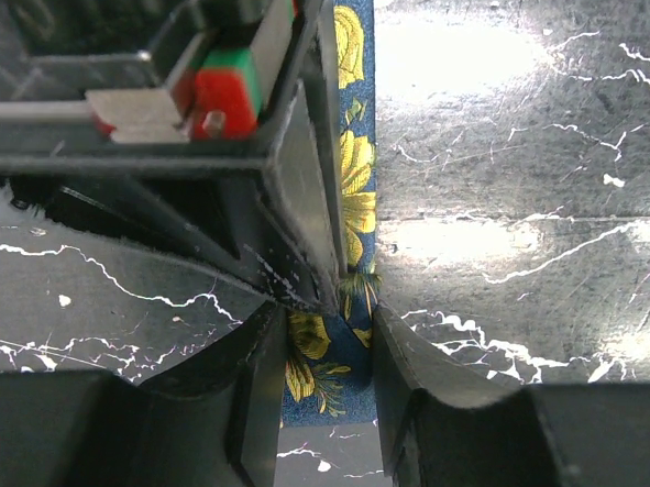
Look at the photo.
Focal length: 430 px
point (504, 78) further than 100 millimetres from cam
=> Yes.
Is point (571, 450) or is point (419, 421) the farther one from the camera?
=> Point (419, 421).
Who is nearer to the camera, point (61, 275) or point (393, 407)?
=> Point (393, 407).
